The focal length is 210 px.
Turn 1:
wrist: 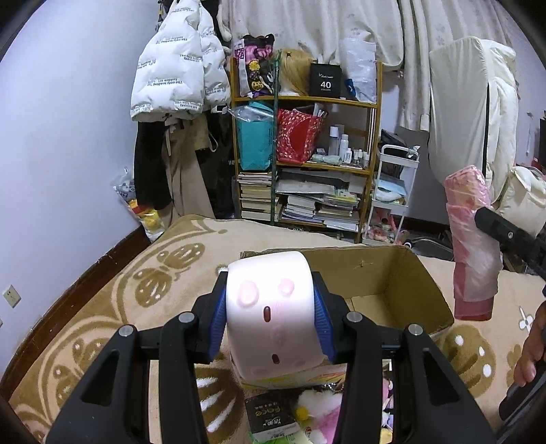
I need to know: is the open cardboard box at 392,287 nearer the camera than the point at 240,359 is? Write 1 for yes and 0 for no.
0

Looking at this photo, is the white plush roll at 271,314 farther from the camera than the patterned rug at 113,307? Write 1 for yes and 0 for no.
0

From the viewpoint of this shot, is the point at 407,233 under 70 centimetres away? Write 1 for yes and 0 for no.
0

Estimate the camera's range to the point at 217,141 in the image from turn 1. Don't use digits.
one hundred seven centimetres

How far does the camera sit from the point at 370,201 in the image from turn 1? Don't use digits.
ninety-seven centimetres

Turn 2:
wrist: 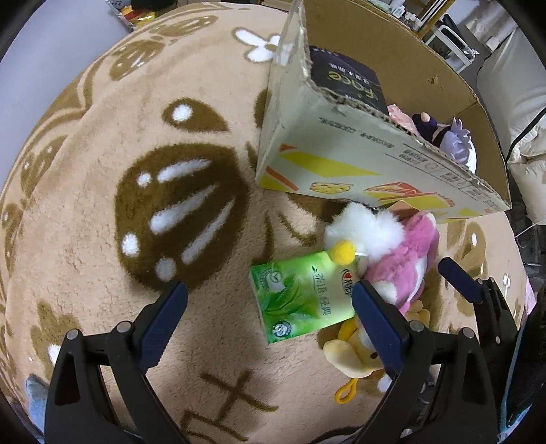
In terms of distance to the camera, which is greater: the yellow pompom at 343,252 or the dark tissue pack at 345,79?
the yellow pompom

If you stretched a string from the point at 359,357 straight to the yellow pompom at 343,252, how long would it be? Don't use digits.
eight centimetres

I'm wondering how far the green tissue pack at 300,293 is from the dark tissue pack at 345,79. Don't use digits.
thirteen centimetres

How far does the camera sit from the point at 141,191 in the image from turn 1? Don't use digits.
ninety centimetres

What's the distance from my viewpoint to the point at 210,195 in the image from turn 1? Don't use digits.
one hundred twelve centimetres

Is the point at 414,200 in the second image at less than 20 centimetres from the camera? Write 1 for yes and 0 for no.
1

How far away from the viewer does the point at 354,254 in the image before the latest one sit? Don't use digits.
twenty-seven centimetres

